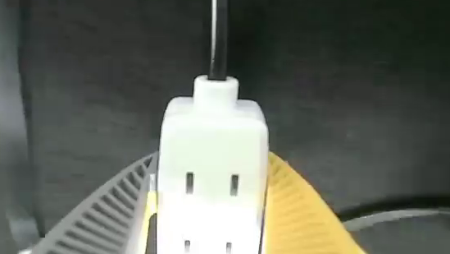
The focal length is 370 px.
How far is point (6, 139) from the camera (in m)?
0.172
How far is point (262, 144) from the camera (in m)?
0.108
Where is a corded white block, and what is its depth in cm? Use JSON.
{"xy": [214, 133], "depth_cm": 10.8}
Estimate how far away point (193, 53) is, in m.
0.142
